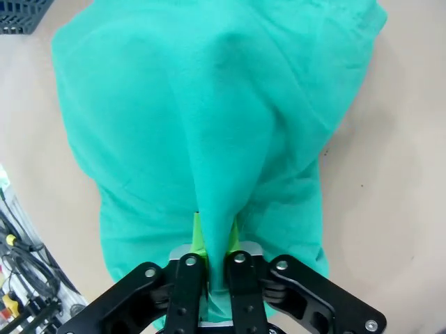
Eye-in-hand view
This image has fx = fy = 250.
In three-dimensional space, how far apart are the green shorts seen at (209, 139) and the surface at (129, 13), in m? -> 0.091 meters
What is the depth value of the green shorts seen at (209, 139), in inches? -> Estimated at 4.3 inches.
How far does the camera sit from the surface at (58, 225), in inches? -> I'd say 11.0 inches.
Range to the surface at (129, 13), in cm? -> Approximately 11.8 centimeters.
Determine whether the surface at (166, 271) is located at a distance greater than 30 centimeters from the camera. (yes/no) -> no
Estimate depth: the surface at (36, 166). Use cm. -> Approximately 26.7 centimeters.
